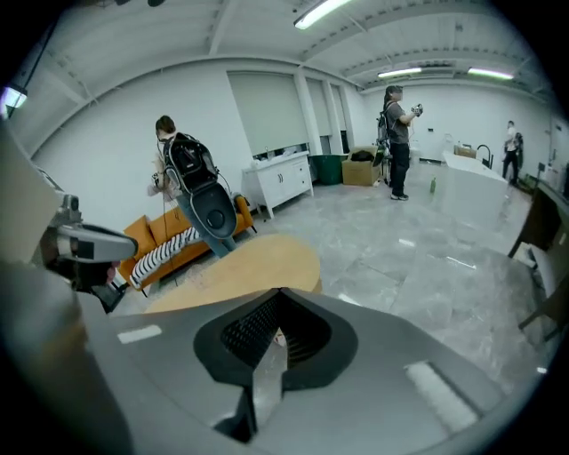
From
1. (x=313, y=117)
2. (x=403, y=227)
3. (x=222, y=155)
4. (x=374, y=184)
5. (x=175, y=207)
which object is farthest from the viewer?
(x=313, y=117)

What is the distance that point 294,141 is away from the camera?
2.571 metres

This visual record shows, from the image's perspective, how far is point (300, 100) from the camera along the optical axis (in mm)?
2313

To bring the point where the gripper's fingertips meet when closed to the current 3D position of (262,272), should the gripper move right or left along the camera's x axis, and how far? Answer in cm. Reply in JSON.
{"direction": "left", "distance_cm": 7.9}

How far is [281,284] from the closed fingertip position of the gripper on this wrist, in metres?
0.418

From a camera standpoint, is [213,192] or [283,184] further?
[283,184]

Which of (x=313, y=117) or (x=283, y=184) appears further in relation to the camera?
(x=313, y=117)

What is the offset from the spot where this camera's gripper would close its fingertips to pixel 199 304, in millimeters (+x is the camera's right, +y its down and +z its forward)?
(-346, 288, 364)

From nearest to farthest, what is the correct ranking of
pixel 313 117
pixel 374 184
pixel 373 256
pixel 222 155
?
pixel 373 256 → pixel 222 155 → pixel 374 184 → pixel 313 117

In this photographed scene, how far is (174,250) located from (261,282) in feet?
4.063

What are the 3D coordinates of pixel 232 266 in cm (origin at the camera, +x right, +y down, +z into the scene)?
(-25.3, 21.1, 64.2)

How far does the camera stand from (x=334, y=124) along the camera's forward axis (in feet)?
9.690

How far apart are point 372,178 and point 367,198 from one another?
626 mm

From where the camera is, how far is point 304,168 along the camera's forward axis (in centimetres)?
212.2

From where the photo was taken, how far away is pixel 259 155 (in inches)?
89.81

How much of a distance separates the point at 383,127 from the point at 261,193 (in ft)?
6.409

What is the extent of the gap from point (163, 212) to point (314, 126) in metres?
3.286

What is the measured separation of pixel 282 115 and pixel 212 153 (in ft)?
5.232

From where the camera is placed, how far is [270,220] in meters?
1.982

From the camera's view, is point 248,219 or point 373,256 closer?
point 373,256

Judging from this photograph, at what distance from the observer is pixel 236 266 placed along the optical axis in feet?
2.089

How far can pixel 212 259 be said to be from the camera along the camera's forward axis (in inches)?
58.11

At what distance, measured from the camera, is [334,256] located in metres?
1.098

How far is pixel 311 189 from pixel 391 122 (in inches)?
63.74

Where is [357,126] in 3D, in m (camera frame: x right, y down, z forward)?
(2.348, -3.056, 3.333)

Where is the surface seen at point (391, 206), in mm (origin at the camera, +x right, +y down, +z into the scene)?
(1405, -230, 1452)

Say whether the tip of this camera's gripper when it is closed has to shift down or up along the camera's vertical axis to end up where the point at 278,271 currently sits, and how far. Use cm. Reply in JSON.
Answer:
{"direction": "down", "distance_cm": 14.5}
